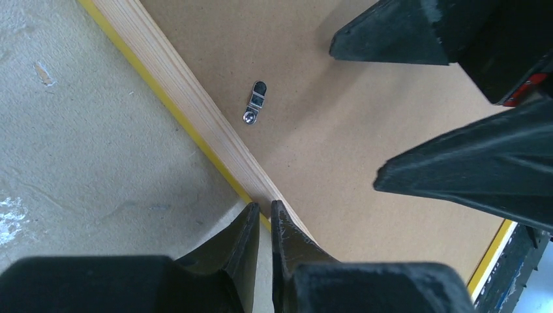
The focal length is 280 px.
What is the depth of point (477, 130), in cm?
8.0
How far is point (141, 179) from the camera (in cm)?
13.3
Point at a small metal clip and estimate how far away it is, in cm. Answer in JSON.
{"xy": [254, 107], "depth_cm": 15.5}
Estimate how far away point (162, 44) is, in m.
0.11
